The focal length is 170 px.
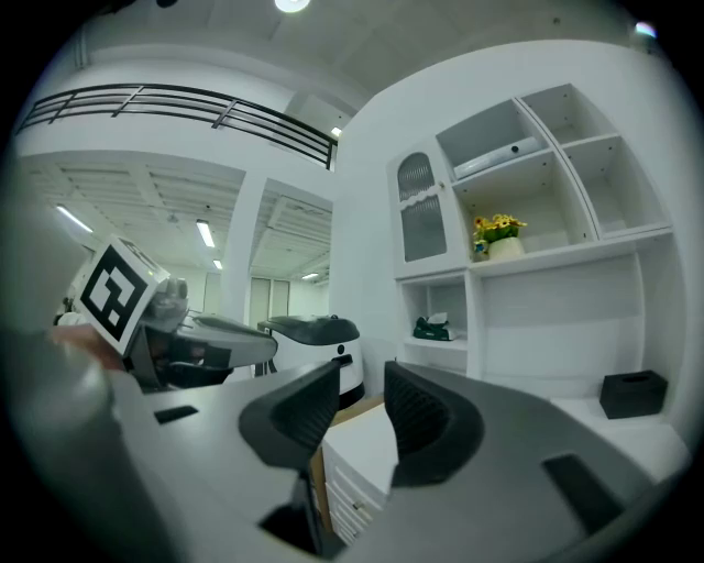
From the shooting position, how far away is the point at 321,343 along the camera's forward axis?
2.634 feet

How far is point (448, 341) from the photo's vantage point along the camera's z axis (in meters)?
0.535

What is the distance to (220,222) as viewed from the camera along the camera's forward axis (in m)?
2.453

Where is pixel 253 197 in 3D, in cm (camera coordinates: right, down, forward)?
(-94.0, -77.2, 131.0)

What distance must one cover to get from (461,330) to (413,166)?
2.582 feet

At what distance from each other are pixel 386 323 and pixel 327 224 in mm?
2324

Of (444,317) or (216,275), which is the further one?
(216,275)

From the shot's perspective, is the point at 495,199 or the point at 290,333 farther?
the point at 290,333

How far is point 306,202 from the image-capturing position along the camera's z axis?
6.120 feet

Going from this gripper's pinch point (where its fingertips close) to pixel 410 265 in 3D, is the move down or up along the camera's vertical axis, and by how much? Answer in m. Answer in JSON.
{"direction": "up", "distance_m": 0.112}

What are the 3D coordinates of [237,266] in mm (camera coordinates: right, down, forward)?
(-951, -111, 1177)

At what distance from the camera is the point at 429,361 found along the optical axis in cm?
75.7

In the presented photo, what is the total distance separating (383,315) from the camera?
107.7 cm

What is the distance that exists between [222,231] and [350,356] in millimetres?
3518

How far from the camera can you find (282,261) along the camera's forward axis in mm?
4665

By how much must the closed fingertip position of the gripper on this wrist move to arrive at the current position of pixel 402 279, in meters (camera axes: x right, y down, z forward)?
(0.203, -0.055, 0.568)

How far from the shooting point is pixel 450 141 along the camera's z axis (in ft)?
1.898

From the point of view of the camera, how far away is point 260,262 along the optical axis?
467.9 cm

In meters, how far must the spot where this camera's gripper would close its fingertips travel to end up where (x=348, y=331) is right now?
0.864

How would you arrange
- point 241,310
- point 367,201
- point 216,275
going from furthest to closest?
point 216,275 > point 367,201 > point 241,310

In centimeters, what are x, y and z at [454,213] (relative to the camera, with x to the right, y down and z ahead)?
(34.7, -23.1, 50.4)

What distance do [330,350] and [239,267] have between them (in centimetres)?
100.4

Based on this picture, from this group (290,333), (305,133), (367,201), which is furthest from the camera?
(305,133)

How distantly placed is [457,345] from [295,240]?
3511 millimetres

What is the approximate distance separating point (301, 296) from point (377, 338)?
5648 mm

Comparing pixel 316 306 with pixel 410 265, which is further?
pixel 316 306

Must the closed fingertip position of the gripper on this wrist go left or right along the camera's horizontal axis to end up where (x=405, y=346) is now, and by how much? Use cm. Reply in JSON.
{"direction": "right", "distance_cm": 21.3}
